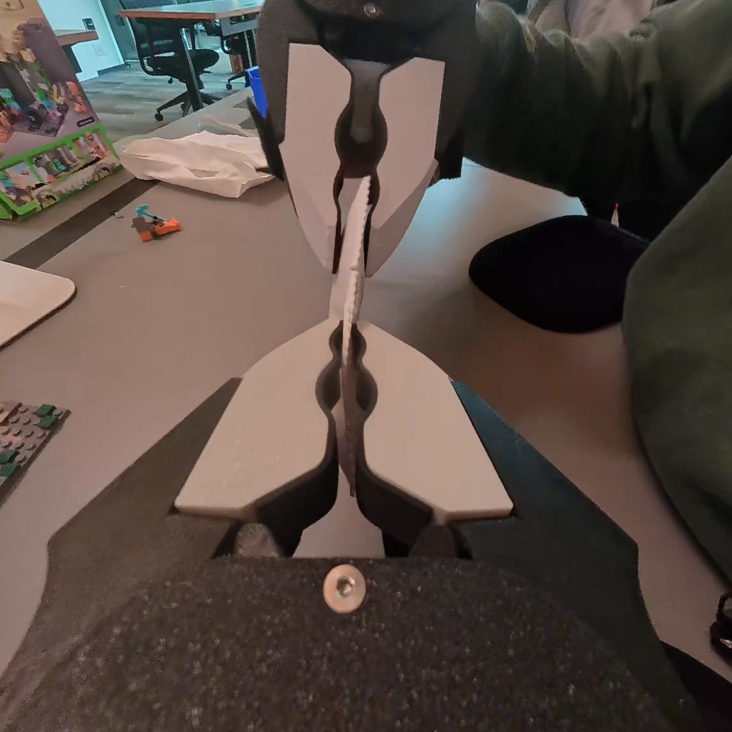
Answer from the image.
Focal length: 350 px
Could you work out the distance between the spot at pixel (370,243) and the unopened paper parts bag near (351,288)? Measure in cm.
Approximately 2.8 centimetres
which is deeper the spot at pixel (267,361) or the unopened paper parts bag near (351,288)
The unopened paper parts bag near (351,288)
Camera-wise, the spot at pixel (11,458) or the spot at pixel (370,243), which is closer?
The spot at pixel (370,243)
Need the camera-distance difference: the spot at pixel (104,49) minus the spot at pixel (681,204). Measure in cm.
Approximately 394.8 centimetres
Say how far the spot at pixel (11,458) is from the spot at pixel (681,204). Measure in cm.
Approximately 50.2 centimetres
For the log: distance between the spot at pixel (499,11) and the spot at pixel (27,49)? Measure in cm.
Approximately 52.7 centimetres
